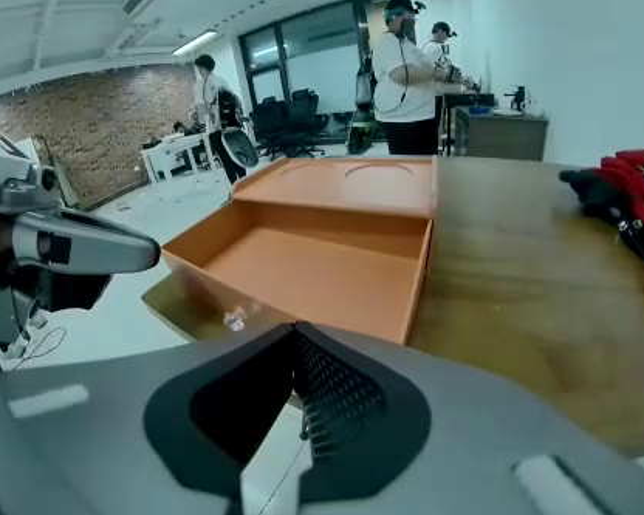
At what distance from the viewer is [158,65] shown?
2.99 metres

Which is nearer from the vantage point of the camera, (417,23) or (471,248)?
(471,248)

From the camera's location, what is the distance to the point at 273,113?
342.1 centimetres

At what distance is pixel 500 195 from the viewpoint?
33.4 cm

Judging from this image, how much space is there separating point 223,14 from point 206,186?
3056mm

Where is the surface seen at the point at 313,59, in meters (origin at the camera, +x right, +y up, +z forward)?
(-0.075, 3.302, 3.087)

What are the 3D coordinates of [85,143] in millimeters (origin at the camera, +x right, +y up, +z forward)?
(-3973, 1762, 2496)

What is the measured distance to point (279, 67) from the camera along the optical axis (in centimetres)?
330.8

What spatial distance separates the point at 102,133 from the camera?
8.813 feet

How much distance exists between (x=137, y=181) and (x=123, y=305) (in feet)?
11.42

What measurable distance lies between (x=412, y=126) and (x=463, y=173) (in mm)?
1183

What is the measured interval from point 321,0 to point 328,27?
18.04 inches

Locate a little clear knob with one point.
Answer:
(234, 320)

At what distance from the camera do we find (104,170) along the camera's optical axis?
9.634 ft

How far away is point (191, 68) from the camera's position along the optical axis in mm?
3559

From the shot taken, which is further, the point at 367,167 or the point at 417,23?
the point at 417,23

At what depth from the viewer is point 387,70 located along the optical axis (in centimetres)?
113.3

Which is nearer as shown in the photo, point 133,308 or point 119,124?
point 133,308
